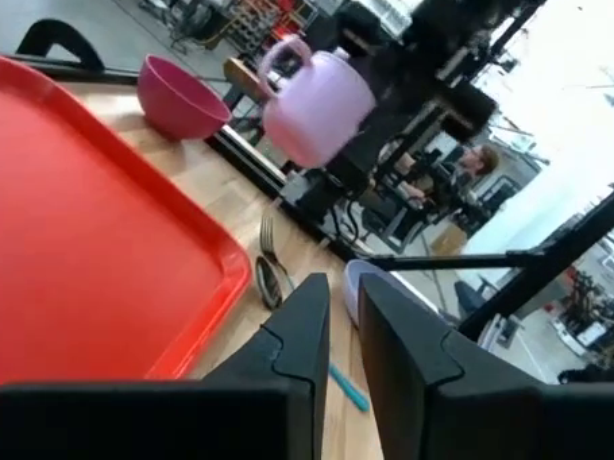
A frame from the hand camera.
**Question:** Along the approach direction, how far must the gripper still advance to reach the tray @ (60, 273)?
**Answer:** 19.2 centimeters

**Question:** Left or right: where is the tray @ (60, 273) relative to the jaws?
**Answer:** left

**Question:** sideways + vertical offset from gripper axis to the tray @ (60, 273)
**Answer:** left: 19.4 centimeters, down: 9.0 centimeters

